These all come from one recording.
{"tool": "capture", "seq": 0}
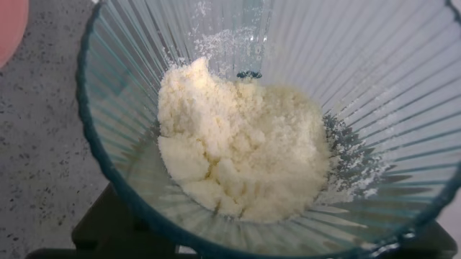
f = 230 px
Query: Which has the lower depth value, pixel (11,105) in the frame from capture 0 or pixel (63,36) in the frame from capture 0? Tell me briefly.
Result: Pixel (11,105) in the frame from capture 0 is in front.
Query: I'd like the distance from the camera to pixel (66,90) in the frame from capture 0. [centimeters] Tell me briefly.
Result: Its depth is about 20.3 cm.
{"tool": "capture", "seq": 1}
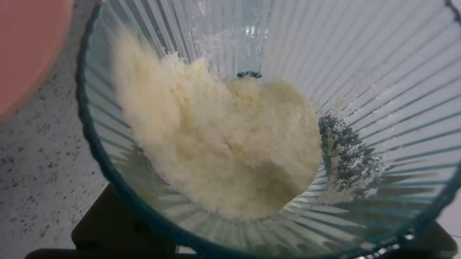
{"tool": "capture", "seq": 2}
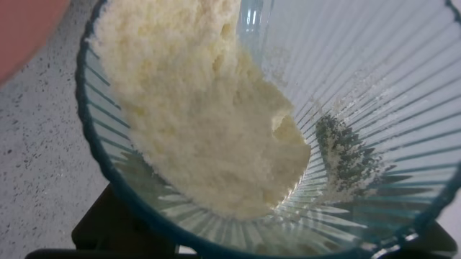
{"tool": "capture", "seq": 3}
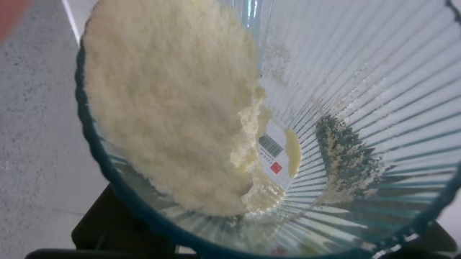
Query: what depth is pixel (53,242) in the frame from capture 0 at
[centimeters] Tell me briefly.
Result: 18.6 cm.
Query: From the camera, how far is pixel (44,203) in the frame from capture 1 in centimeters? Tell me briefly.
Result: 16.3 cm from the camera.
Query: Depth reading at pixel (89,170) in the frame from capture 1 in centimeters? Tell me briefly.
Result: It's about 19.6 cm away.
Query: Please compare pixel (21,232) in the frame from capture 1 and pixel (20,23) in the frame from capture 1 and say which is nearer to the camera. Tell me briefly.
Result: Pretty sure it's pixel (20,23) in the frame from capture 1.
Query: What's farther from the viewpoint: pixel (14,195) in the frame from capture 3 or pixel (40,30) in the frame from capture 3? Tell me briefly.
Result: It's pixel (14,195) in the frame from capture 3.
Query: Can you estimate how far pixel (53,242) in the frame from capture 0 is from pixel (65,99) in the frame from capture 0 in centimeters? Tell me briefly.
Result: 11.8 cm
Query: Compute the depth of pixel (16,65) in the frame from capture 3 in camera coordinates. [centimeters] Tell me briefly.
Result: Maybe 18.9 cm.
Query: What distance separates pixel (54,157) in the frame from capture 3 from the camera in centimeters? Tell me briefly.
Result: Somewhere near 31.3 cm.
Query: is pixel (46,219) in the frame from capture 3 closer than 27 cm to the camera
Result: No.
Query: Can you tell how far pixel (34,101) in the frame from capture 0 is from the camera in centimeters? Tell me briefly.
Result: Depth: 18.3 cm.
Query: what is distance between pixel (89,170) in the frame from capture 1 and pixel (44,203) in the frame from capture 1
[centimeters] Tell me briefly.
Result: I get 4.0 cm.
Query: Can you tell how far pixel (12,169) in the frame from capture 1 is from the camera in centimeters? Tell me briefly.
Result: Pixel (12,169) in the frame from capture 1 sits about 14.3 cm away.
